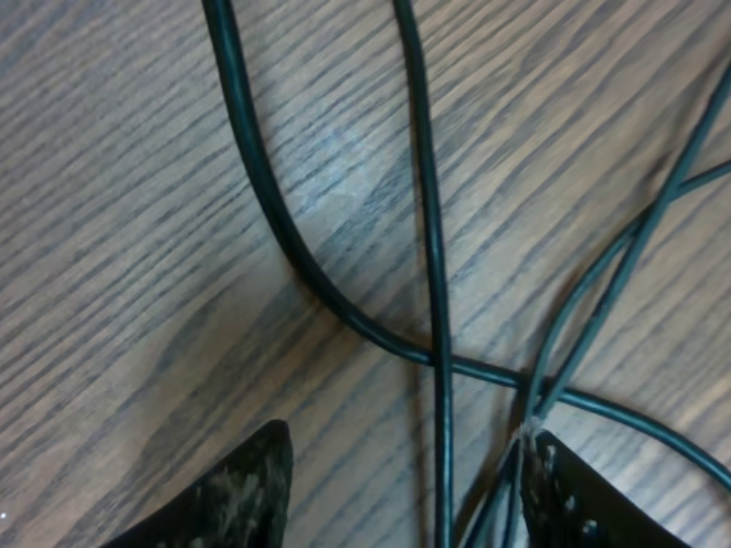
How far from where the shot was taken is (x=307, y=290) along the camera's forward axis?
0.468 ft

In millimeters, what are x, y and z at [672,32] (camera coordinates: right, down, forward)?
(98, -77, 148)

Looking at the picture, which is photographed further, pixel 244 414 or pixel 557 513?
pixel 244 414

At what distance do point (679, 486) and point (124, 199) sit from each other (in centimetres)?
18.6

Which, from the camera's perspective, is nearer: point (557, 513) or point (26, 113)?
point (557, 513)

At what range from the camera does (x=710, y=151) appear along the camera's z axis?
0.485 feet

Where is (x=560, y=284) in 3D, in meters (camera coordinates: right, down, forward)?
(0.059, 0.003, 0.145)

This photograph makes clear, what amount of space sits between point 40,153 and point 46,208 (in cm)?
1.5

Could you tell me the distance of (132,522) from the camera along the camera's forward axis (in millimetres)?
140

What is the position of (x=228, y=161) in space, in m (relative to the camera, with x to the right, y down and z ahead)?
(-0.038, -0.031, 0.142)

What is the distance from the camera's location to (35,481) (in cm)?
14.0

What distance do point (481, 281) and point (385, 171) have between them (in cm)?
4.3

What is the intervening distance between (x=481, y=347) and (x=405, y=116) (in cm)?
7.1

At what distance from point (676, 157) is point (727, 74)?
0.106ft

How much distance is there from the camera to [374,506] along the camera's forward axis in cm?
14.3

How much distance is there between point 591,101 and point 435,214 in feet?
0.201

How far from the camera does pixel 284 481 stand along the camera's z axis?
0.092 metres

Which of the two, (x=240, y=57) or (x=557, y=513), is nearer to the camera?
(x=557, y=513)

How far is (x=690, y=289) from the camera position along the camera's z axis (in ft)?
0.482

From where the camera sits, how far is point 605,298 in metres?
0.144

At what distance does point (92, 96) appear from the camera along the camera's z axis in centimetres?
14.1
